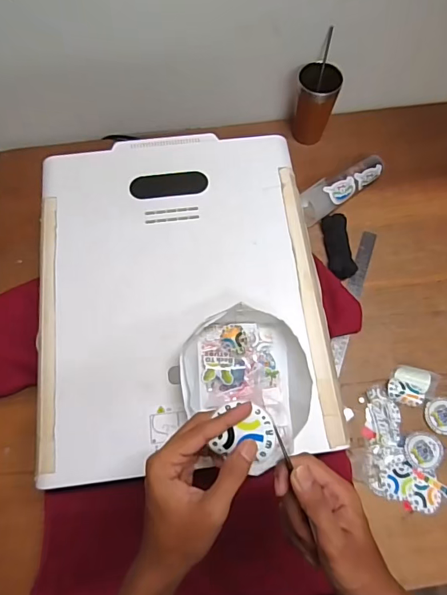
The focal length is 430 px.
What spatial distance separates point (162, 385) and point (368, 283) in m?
0.448

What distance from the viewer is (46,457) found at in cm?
54.9

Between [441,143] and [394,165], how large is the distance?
0.458 feet

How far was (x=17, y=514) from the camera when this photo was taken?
2.296 ft

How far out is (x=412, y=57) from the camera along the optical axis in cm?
96.0

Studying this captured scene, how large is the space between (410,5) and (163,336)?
862 millimetres

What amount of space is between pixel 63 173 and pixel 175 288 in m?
0.272

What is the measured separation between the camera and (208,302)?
0.620 meters

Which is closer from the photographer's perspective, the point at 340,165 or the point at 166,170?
the point at 166,170

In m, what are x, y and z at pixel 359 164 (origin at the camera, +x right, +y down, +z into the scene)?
(0.272, -0.268, 0.871)

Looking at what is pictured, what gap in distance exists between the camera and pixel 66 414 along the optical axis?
0.567 m

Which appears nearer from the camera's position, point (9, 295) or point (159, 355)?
point (159, 355)

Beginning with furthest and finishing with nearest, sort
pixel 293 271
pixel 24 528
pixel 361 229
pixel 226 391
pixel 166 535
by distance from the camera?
pixel 361 229, pixel 24 528, pixel 293 271, pixel 226 391, pixel 166 535

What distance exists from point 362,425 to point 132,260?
1.522 ft

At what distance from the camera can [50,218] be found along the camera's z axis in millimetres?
666

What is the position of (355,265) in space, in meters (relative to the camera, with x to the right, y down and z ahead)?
(0.245, -0.059, 0.804)

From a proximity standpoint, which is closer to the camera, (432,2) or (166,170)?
(166,170)

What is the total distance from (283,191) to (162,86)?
0.515m

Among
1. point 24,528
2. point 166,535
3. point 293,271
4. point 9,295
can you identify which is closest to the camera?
point 166,535

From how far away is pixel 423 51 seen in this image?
0.949m

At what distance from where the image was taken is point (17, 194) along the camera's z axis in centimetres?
88.2

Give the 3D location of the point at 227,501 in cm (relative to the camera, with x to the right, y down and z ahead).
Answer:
(0.3, 16.2, 34.6)

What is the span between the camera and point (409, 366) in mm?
753
